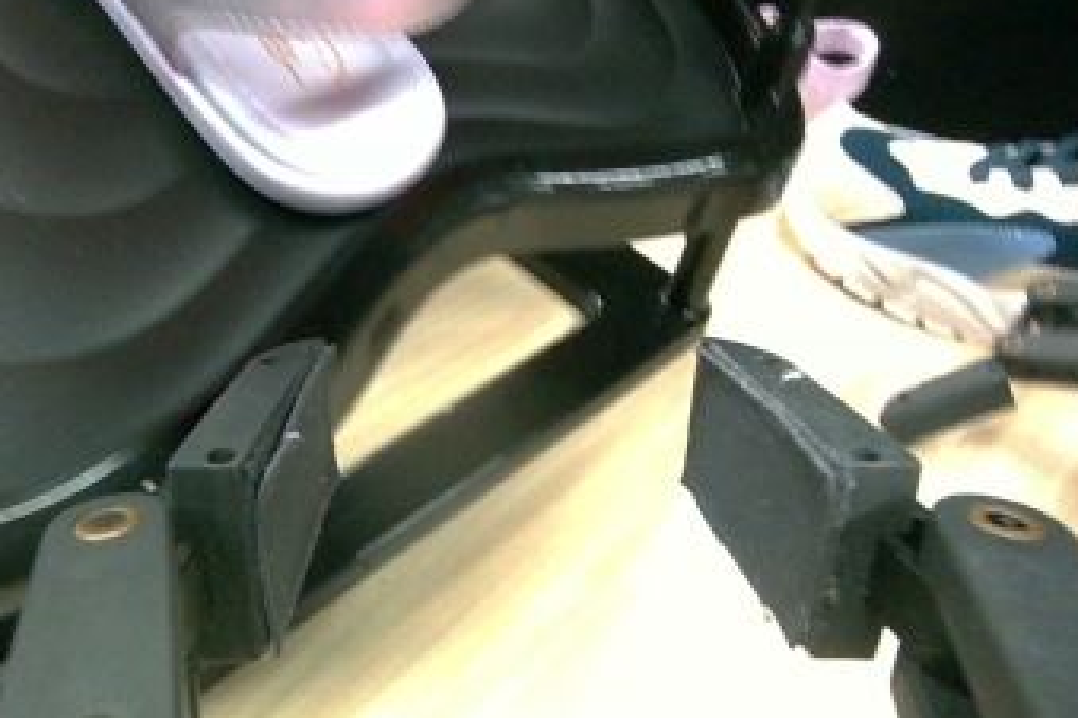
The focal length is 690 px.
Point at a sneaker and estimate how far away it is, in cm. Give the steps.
Location: (933, 220)
Edges: (937, 330), (962, 145)
Size in pixels = √((962 - 937)² + (330 - 145)²) = 187 px
Actual size ≈ 8.2 cm
Distance from the camera = focal length × actual size / size in pixels = 690 × 8.2 / 187 = 30.3 cm
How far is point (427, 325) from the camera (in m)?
0.279
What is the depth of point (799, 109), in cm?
20.3
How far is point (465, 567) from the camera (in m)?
0.210
